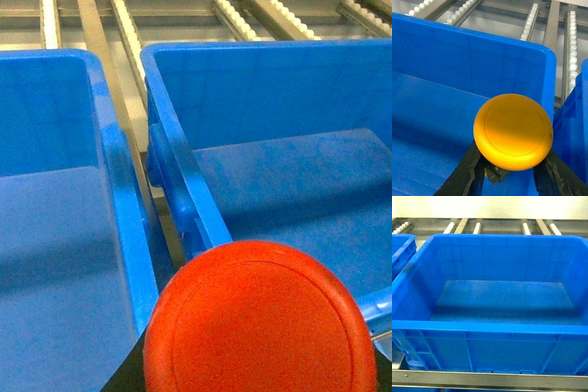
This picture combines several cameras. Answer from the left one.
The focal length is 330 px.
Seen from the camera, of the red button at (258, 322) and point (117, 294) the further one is point (117, 294).
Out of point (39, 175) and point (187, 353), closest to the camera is point (187, 353).
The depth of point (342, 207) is 18 inches.
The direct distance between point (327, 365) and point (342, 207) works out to 17 inches.
